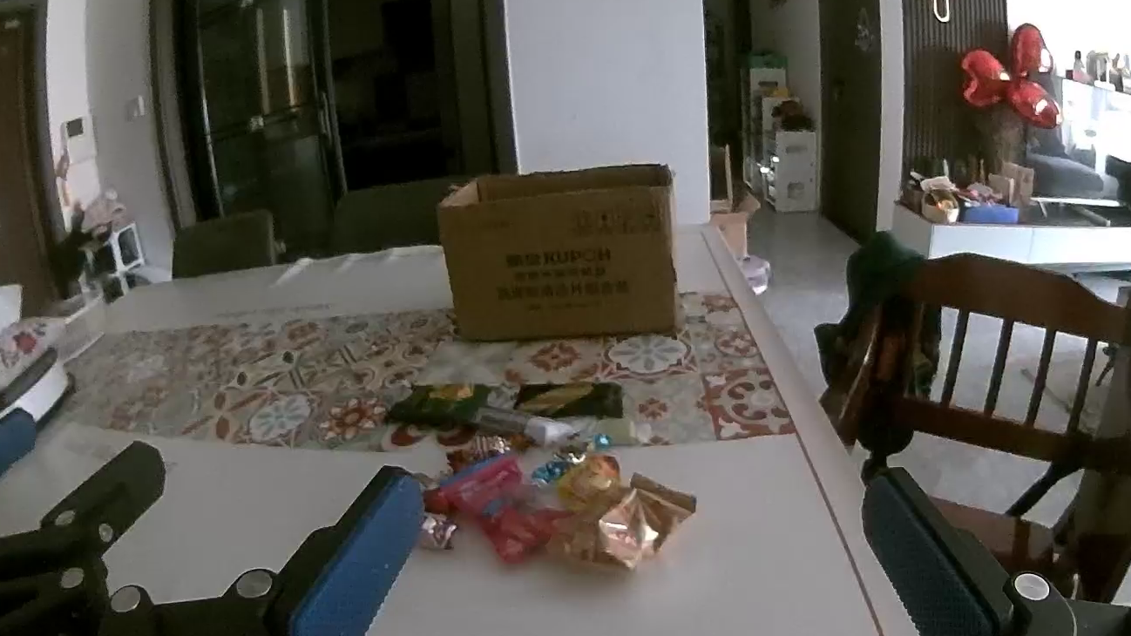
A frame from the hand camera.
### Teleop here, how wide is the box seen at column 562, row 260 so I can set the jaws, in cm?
22.5 cm

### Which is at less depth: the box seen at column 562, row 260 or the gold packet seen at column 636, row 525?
The gold packet

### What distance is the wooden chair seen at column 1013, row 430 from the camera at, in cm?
50.0 cm

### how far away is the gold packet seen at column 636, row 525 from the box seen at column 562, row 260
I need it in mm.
292 mm

